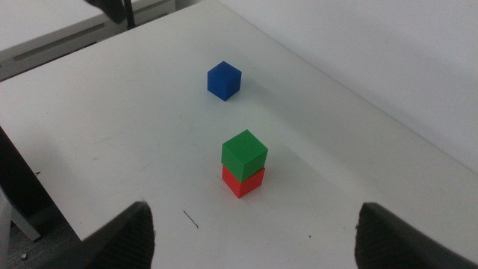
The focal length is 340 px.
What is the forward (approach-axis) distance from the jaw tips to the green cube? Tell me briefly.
That'd be 14.1 inches.
